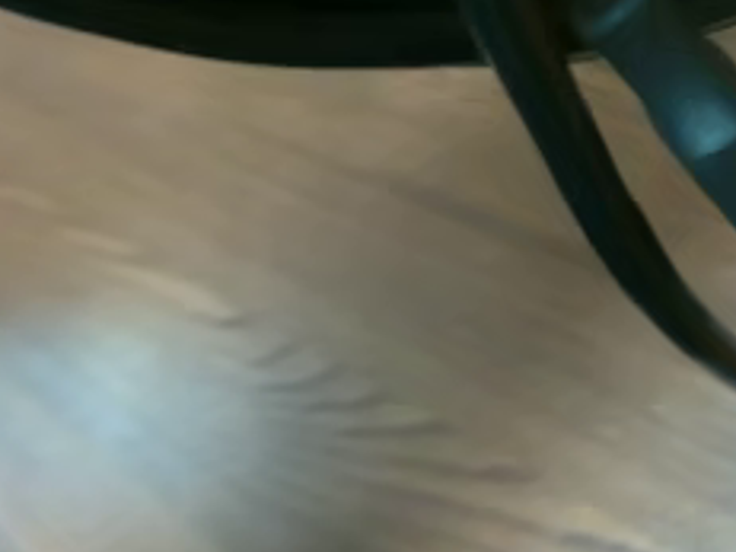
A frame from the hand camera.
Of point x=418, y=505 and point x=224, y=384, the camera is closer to point x=418, y=505.
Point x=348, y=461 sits 0.47 m from the camera.
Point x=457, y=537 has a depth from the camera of 0.43 m.
